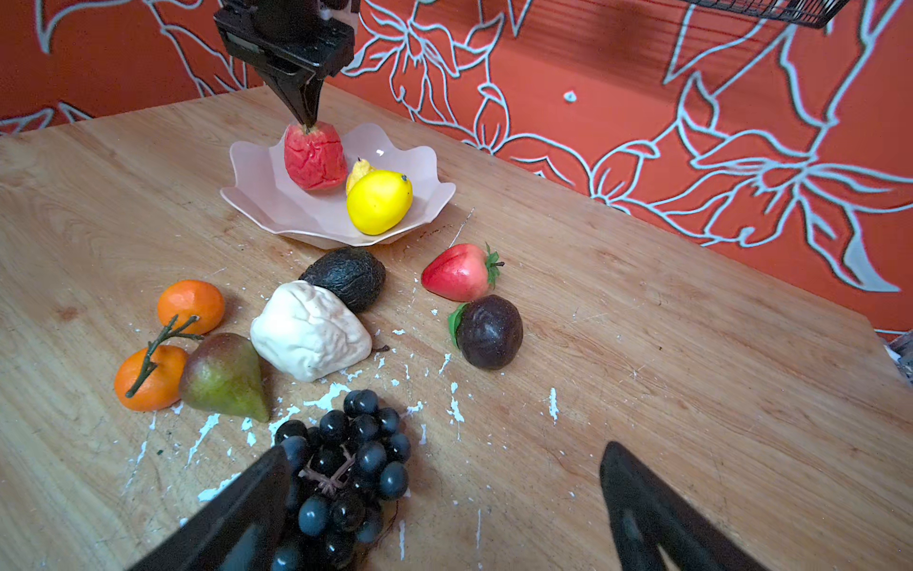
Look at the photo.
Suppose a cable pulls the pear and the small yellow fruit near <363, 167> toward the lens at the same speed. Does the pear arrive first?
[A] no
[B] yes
B
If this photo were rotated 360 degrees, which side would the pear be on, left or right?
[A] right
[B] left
B
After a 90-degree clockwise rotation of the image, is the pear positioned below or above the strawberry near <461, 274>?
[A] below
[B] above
B
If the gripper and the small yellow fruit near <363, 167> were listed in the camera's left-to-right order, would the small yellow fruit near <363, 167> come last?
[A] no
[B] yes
A
